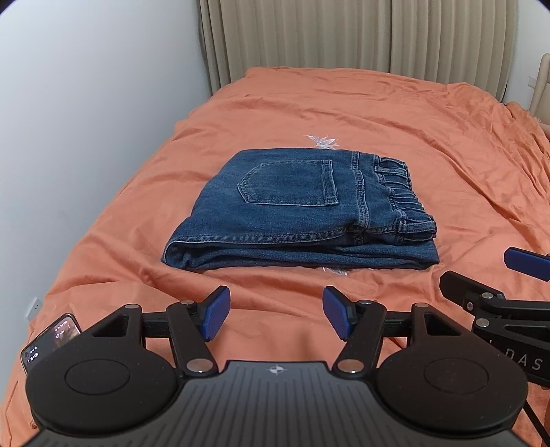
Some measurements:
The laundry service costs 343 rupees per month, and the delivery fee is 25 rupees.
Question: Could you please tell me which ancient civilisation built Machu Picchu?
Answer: The Inca civilisation

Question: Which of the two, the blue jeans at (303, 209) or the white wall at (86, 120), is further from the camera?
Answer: The white wall

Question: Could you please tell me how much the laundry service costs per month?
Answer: 343 rupees

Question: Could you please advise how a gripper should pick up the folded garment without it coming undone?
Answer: Support it from underneath, keeping it level.

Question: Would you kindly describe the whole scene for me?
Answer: A folded pair of dark blue jeans lies on a bed covered with an orange sheet, with a phone near the left edge. Black gripper parts fill the bottom and right of the view. Behind the bed are pale curtains and a light-coloured wall.

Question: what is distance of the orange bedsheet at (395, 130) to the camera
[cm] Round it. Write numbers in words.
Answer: Fifty-five centimetres

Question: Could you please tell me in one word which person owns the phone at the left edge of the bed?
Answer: Unknown

